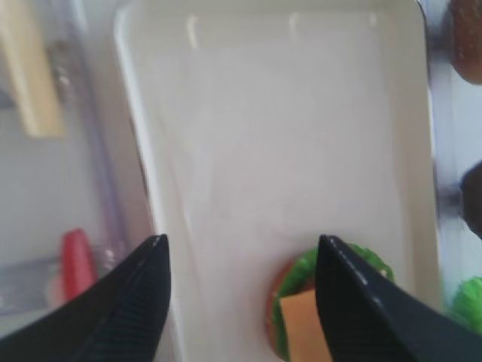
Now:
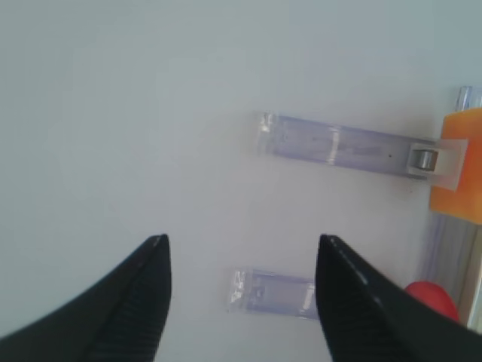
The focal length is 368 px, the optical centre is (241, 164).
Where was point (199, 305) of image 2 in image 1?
out of view
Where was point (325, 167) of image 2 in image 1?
out of view
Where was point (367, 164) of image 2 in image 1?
out of view
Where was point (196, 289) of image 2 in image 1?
out of view
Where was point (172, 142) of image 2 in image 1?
out of view
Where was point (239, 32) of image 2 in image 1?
out of view
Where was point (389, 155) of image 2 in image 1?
out of view
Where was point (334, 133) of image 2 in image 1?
out of view
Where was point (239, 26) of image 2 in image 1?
out of view
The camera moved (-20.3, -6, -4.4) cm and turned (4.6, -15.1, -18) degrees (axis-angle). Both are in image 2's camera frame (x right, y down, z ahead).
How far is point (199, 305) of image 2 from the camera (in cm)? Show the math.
In image 1: out of view, so can't triangulate
Estimated depth ≈ 33.3 cm
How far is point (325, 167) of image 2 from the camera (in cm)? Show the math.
In image 1: out of view, so can't triangulate
Estimated depth ≈ 32.7 cm
